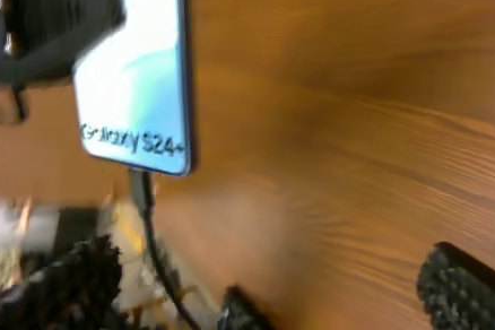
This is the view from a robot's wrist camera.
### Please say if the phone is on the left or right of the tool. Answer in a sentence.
The phone is positioned to the gripper's left.

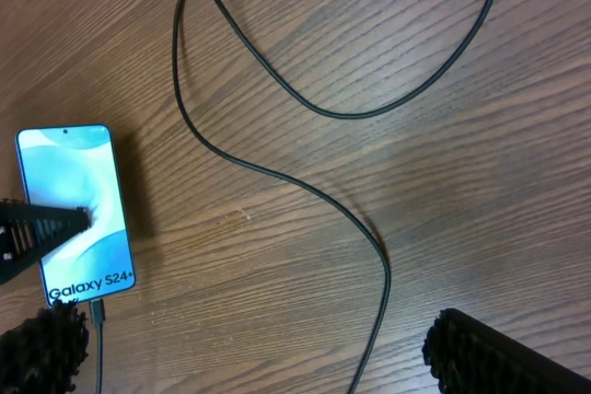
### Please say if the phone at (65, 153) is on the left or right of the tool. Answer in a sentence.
The phone is positioned to the gripper's left.

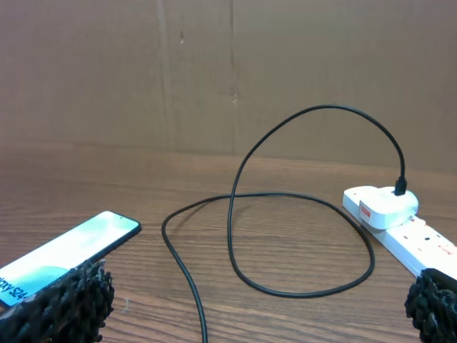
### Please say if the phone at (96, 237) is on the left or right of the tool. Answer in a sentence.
The phone is positioned to the gripper's left.

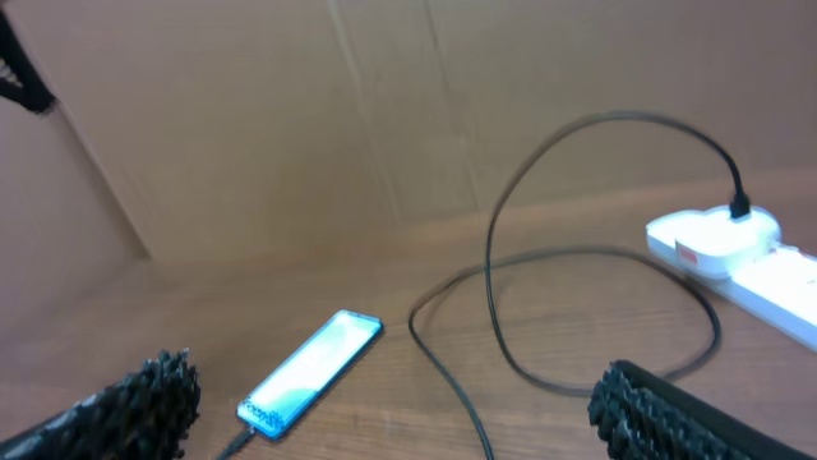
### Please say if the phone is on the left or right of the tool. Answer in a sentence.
The phone is positioned to the gripper's left.

